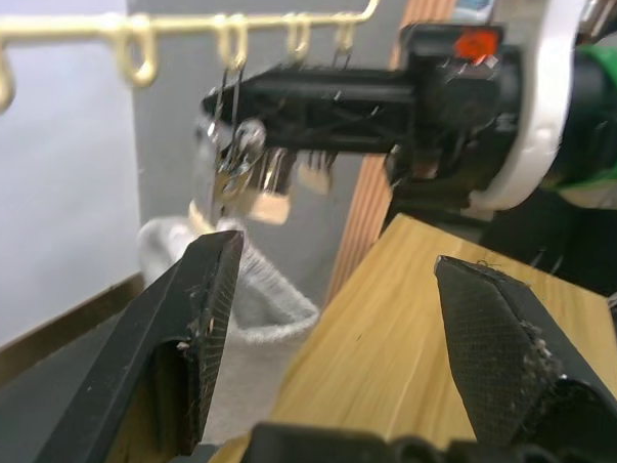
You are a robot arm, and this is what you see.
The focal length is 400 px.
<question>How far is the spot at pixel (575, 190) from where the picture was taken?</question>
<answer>139 mm.</answer>
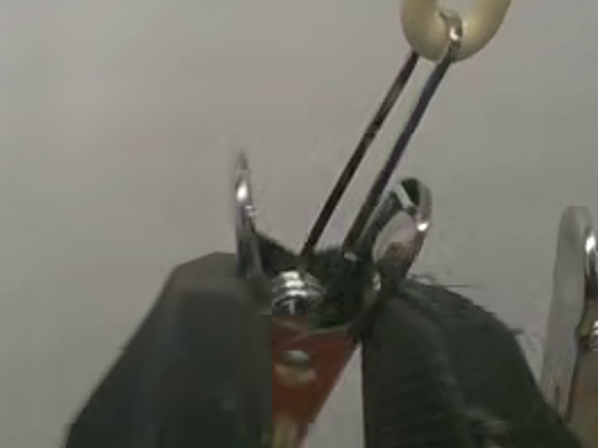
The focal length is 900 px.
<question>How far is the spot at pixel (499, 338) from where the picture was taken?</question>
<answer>82 mm.</answer>
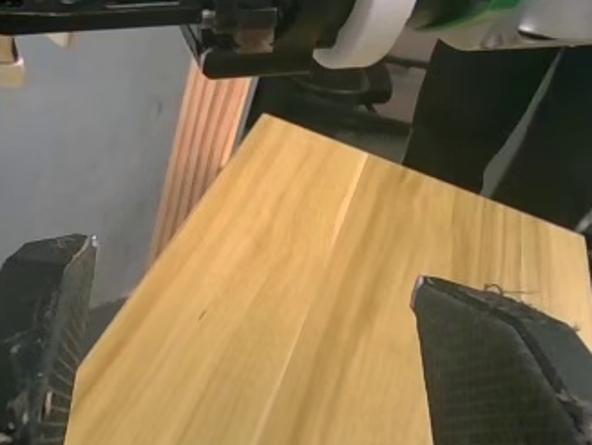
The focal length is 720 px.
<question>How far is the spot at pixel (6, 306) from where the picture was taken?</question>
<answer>71 mm.</answer>
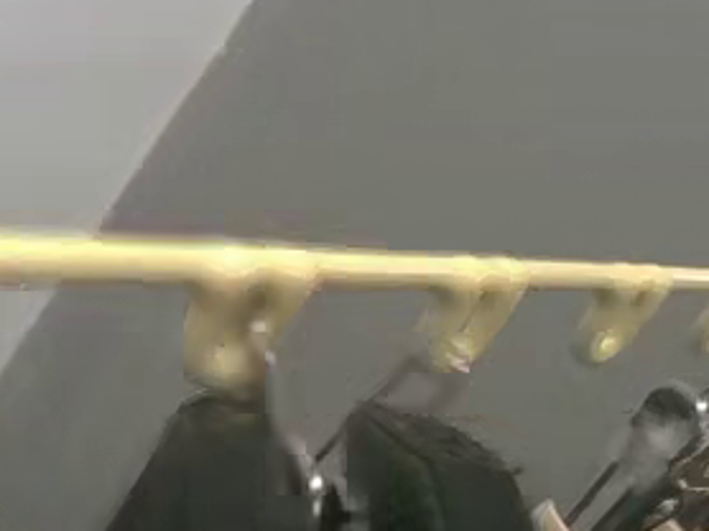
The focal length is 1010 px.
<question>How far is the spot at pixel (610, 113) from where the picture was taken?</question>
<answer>855 mm.</answer>
